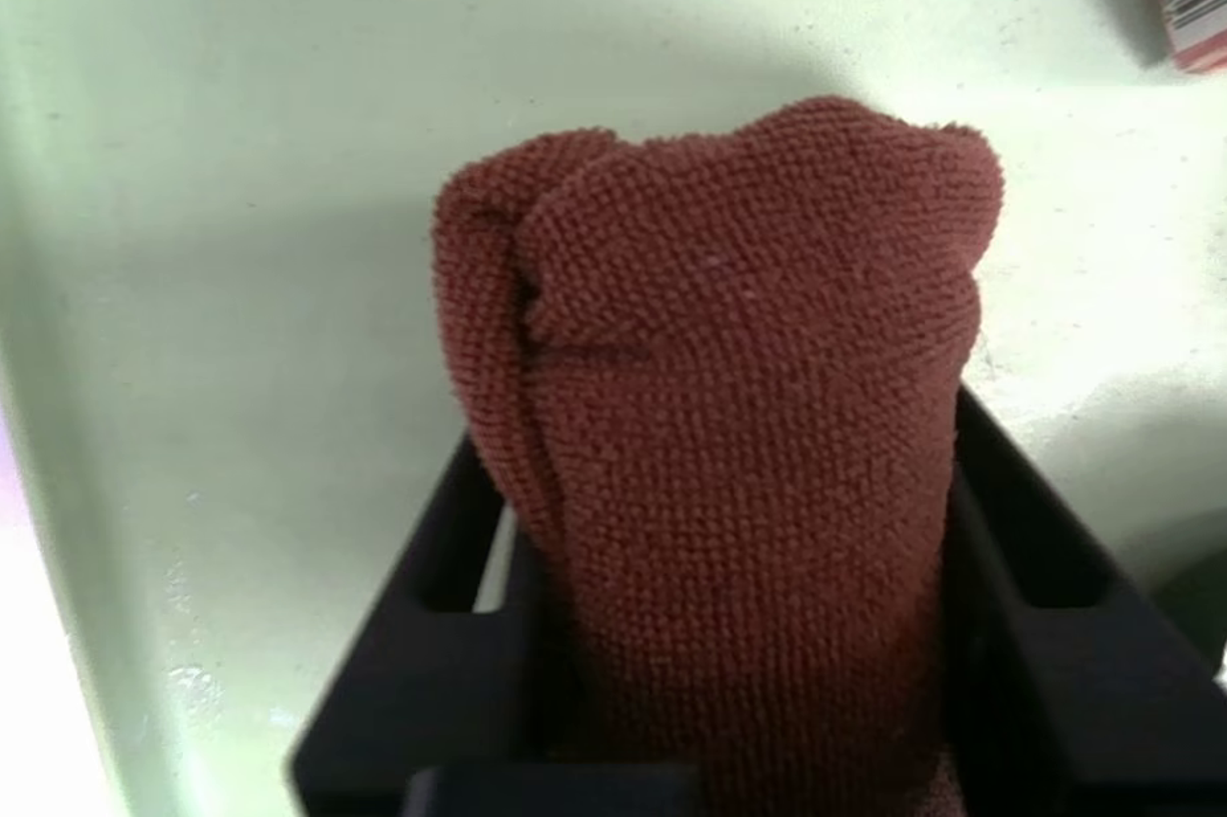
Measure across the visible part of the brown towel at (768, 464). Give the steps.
Actual size: about 5.1 cm
Endpoints: (482, 464), (952, 464)
Size in the image = 952 - 482 = 470 px
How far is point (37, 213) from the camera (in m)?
0.141
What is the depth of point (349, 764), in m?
0.072
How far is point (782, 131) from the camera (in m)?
0.085
